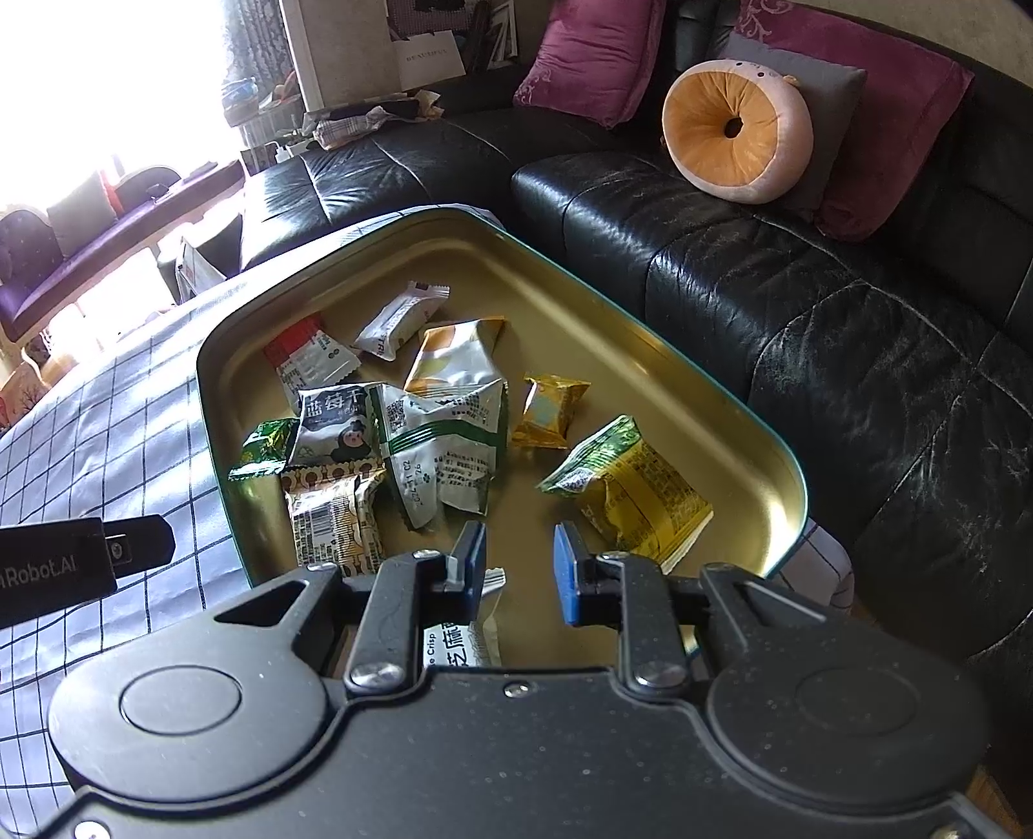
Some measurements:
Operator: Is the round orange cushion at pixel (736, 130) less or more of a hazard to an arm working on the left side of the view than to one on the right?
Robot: Less
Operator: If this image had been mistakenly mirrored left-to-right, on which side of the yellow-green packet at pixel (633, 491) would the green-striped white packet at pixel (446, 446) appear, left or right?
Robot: Right
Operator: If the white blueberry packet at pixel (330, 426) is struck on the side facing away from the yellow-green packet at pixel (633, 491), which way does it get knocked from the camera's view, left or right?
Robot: Right
